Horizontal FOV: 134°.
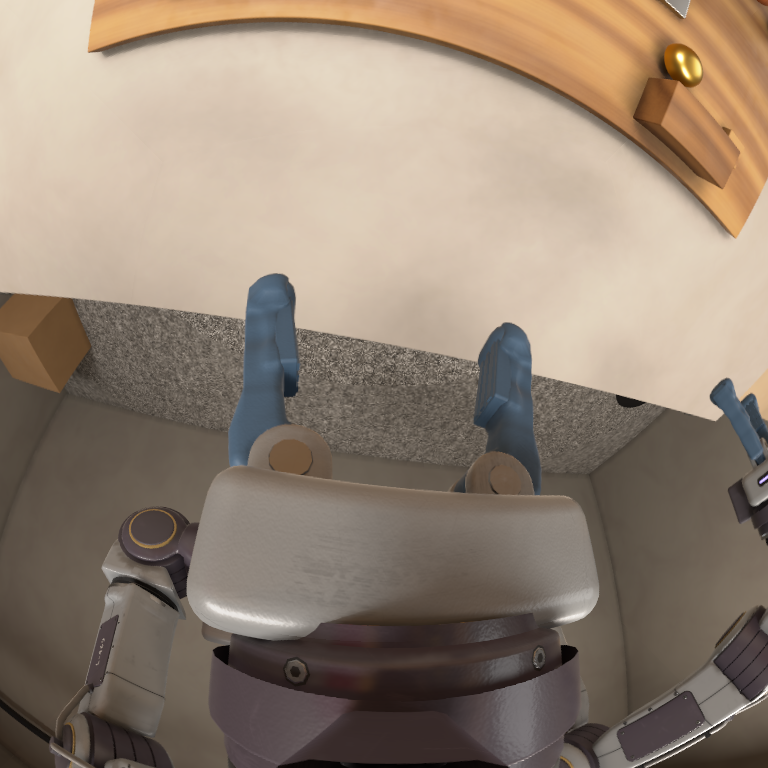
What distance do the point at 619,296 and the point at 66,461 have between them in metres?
2.88

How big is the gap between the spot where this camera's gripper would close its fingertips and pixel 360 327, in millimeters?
340

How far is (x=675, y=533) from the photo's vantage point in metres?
1.47

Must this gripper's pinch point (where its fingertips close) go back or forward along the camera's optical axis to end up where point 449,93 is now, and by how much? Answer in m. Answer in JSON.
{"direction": "forward", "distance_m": 0.105}

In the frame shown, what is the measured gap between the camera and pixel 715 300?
0.36 m

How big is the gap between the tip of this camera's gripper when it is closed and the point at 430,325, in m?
0.34

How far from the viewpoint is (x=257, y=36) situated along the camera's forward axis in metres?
0.17

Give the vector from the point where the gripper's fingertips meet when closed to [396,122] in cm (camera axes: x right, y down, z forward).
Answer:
(0.9, -23.4, 13.2)

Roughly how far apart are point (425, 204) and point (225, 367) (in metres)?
1.54

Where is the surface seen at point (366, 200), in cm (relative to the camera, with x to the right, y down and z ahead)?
(-1.9, -20.0, 31.9)

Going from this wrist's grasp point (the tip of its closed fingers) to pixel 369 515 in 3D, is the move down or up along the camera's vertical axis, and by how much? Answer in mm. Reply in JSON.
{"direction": "down", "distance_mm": 44}

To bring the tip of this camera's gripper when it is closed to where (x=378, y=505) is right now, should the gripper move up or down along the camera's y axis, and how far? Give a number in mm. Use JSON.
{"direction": "down", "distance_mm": 43}

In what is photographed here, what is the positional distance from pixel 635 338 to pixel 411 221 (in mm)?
428

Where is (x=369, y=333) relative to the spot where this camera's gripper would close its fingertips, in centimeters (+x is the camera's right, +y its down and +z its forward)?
(-2.4, -4.7, 34.2)

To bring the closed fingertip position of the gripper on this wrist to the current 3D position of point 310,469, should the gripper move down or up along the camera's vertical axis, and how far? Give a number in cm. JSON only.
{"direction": "down", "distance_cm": 4.2}

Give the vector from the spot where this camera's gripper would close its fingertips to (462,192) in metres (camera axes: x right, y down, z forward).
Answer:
(0.081, -0.183, 0.187)

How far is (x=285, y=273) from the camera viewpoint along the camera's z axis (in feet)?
1.27

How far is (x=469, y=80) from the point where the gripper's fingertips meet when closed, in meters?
0.29

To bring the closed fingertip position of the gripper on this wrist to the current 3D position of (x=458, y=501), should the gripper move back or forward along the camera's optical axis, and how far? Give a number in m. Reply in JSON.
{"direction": "back", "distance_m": 0.069}

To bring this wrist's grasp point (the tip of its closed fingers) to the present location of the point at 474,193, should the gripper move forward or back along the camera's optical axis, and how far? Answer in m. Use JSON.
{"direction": "forward", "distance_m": 0.187}
